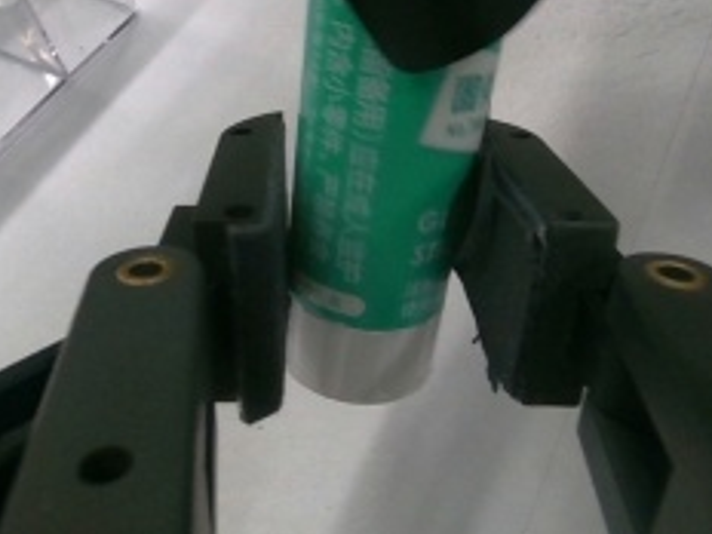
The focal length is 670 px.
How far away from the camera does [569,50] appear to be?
0.727 ft

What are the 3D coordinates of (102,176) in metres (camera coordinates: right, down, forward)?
(-0.079, -0.028, 0.204)

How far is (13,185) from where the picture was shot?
0.205 meters

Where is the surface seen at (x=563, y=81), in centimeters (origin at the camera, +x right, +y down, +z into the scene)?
(6.6, -6.0, 21.4)

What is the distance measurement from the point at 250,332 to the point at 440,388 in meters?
0.090

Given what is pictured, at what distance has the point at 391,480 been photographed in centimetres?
15.1

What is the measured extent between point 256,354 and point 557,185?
0.144 ft

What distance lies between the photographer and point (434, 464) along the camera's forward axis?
0.153 meters

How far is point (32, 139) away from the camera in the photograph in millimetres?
215

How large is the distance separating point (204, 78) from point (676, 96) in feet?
0.502

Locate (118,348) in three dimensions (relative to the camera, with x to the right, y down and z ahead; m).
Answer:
(-0.022, 0.008, 0.061)

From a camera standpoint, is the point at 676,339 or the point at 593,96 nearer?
the point at 676,339

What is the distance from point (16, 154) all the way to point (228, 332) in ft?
0.552

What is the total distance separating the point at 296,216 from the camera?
97mm

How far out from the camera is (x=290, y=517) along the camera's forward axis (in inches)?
5.83

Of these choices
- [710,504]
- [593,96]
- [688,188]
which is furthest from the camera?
[593,96]

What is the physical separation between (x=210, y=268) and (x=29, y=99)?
0.591ft

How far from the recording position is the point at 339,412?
0.160 m

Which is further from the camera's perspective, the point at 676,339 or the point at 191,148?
the point at 191,148

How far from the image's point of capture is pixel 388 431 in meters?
0.157

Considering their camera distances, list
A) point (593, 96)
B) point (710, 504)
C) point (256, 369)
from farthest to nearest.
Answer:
point (593, 96) → point (256, 369) → point (710, 504)

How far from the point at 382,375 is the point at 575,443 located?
72 mm

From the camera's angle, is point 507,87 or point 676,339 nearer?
point 676,339
